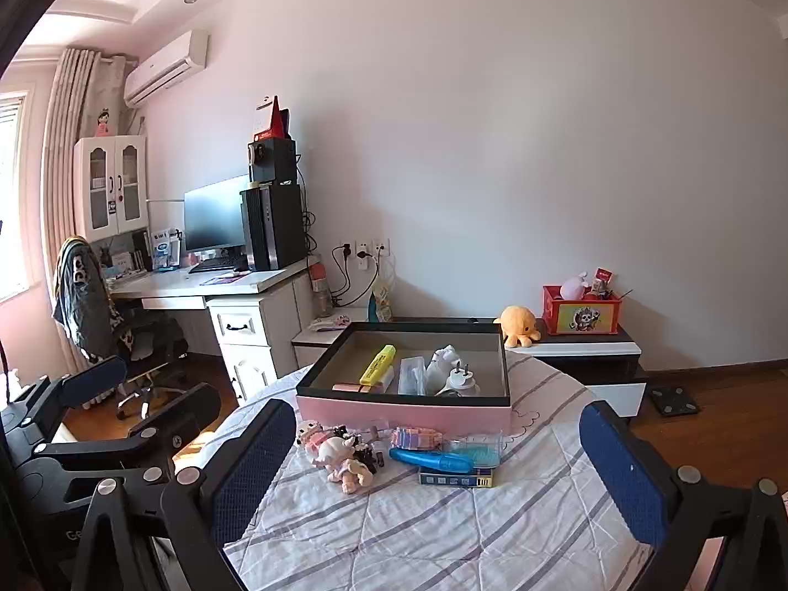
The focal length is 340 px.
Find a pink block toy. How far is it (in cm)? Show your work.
Pixel: (417, 437)
Opposite edges: (390, 437), (442, 440)
Apparent span = √((442 − 390)² + (440 − 437)²) = 52 px
Physical span ≈ 5.9 cm
Depth = focal length × physical span ÷ apparent span = 340 × 5.9 ÷ 52 = 38.6 cm
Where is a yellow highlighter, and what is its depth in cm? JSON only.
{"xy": [378, 364], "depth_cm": 51.2}
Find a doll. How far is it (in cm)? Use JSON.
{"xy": [345, 462], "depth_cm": 33.0}
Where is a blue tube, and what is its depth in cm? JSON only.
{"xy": [434, 461], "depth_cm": 33.2}
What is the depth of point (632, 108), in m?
1.23
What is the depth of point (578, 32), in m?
1.14
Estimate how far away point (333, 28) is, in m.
1.26
